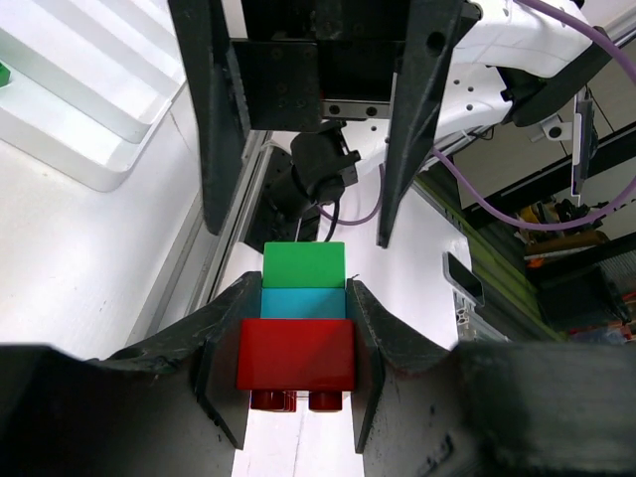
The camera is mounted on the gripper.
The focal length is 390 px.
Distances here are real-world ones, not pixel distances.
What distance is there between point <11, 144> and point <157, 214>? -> I'd say 14.3 centimetres.
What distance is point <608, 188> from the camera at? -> I'd estimate 383.4 centimetres.
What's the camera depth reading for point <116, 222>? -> Point <116, 222> sits about 39.9 centimetres away.
